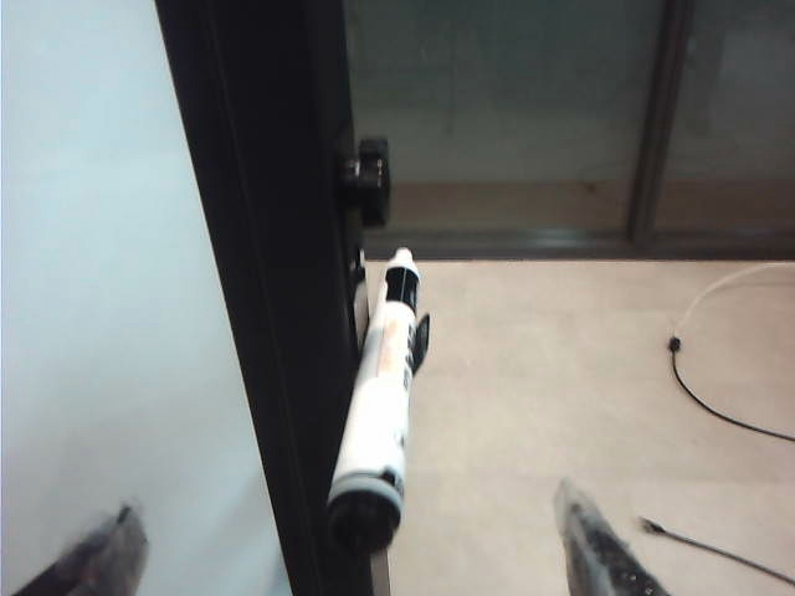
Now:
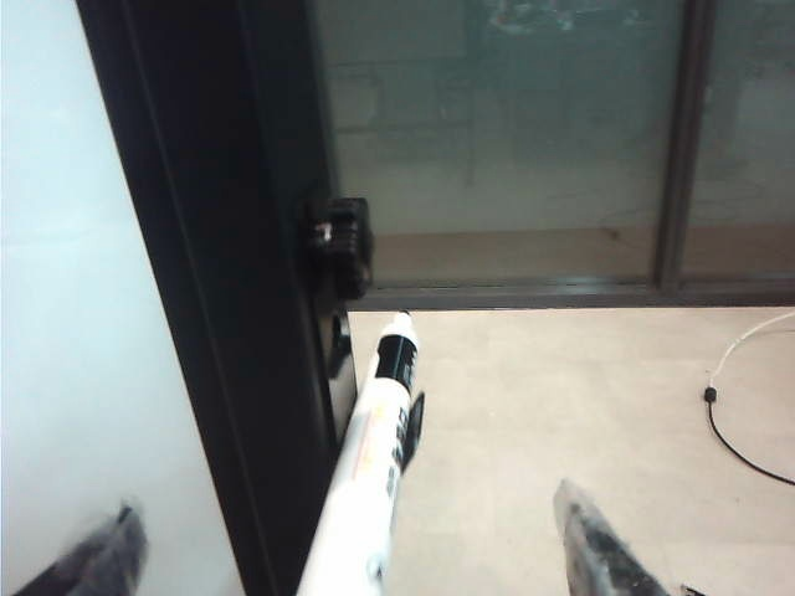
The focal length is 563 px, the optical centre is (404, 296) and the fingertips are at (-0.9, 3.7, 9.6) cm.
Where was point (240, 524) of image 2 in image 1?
[268, 434]
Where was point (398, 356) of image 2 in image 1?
[403, 285]
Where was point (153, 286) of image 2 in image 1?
[202, 219]
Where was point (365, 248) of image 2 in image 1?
[387, 185]
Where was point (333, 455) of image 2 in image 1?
[355, 359]
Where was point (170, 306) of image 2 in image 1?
[217, 235]
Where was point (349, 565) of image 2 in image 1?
[380, 435]
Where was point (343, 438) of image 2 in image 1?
[361, 347]
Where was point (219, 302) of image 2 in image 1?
[267, 229]
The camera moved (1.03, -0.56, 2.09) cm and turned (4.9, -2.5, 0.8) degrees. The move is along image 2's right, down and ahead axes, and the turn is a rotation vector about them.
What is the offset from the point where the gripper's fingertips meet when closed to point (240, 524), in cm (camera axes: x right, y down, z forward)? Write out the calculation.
Match in image 1: (268, 434)
Lens distortion: small
With the camera's turn undone = (268, 434) rotated by (-4.9, 2.5, -0.8) degrees = (293, 486)
Disparity in x = 293 - 240 = 53 px
Pixels from centre = 293 - 404 = -111 px
Depth = (focal length · move right - pixels from centre · move ahead) / disparity = (563 · 1.03 - (-111) · 2.09) / 53 = (579.89 - (-231.99)) / 53 = 811.88 / 53 = 15.3 cm
Right of the camera = (x - centre x) · depth / focal length = (240 - 404) · 15.3 / 563 = -4.5 cm
Down from the camera = (y - centre y) · depth / focal length = (524 - 296) · 15.3 / 563 = 6.2 cm
Offset = (right, down, depth) - fingertips = (-4.5, 6.2, 15.3) - (-0.9, 3.7, 9.6) = (-3.6, 2.5, 5.7) cm
Would closing now pinch that exact spot? no
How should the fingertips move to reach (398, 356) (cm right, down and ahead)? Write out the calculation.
Match in image 1: (403, 285)
Lens distortion: small
With the camera's turn undone = (403, 285) rotated by (-4.9, 2.5, -0.8) degrees = (428, 333)
Disparity in x = 428 - 398 = 30 px
Pixels from centre = 428 - 404 = 24 px
Depth = (focal length · move right - pixels from centre · move ahead) / disparity = (563 · 1.03 - 24 · 2.09) / 30 = (579.89 - 50.16) / 30 = 529.73 / 30 = 17.7 cm
Right of the camera = (x - centre x) · depth / focal length = (398 - 404) · 17.7 / 563 = -0.2 cm
Down from the camera = (y - centre y) · depth / focal length = (356 - 296) · 17.7 / 563 = 1.9 cm
Offset = (right, down, depth) - fingertips = (-0.2, 1.9, 17.7) - (-0.9, 3.7, 9.6) = (0.7, -1.8, 8.1) cm
Would closing now pinch that exact spot? no
